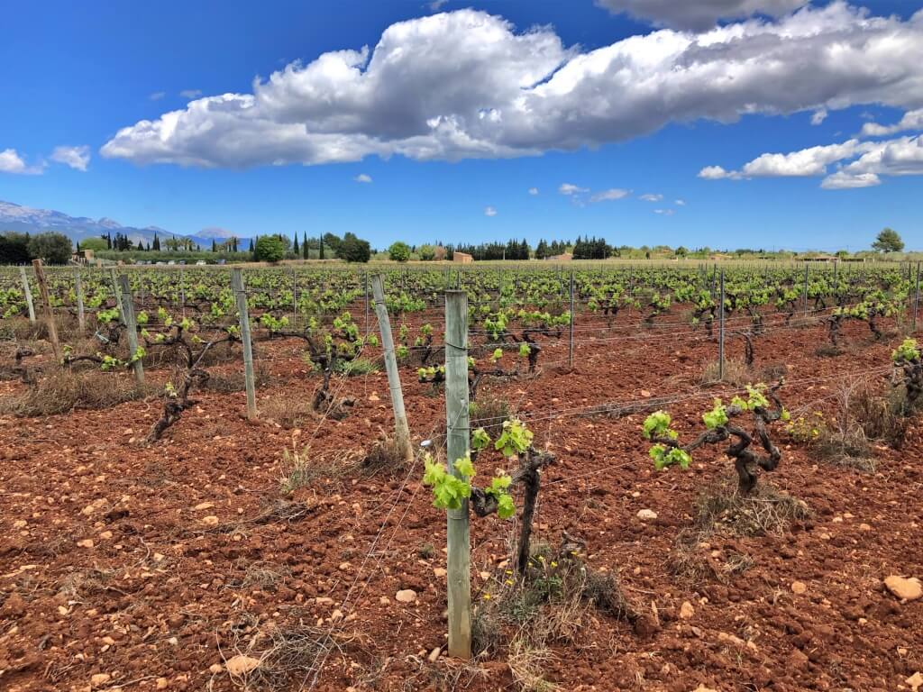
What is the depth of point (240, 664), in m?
2.697
